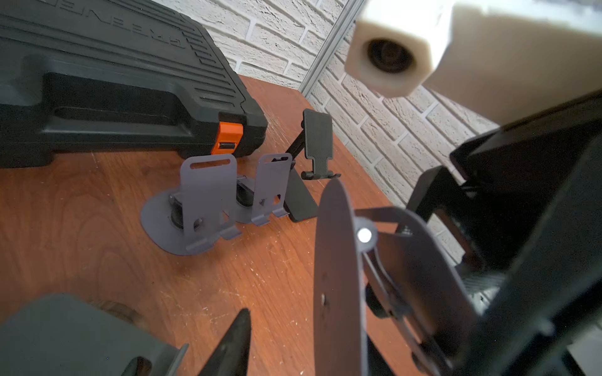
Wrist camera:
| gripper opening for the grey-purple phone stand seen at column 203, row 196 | 101 mm |
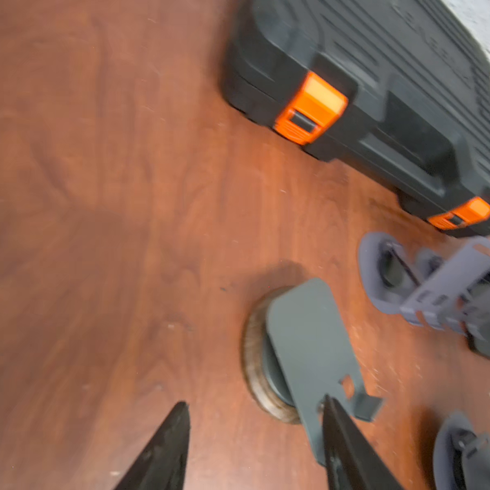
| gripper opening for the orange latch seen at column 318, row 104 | 37 mm |
